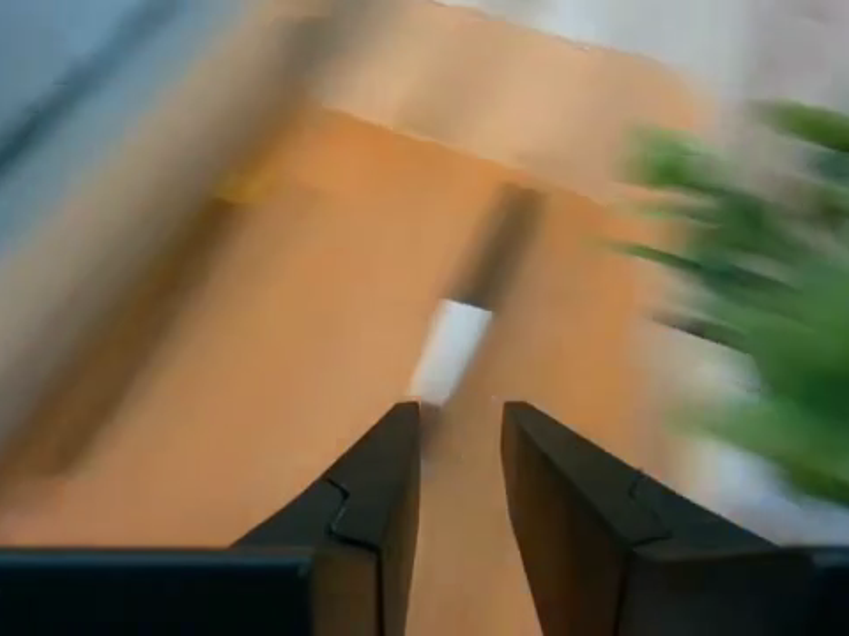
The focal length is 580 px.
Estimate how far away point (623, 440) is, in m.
0.214
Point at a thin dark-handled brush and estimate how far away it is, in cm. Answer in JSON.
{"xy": [464, 318], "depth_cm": 23.5}
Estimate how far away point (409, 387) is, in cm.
22.1
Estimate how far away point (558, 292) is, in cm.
24.3
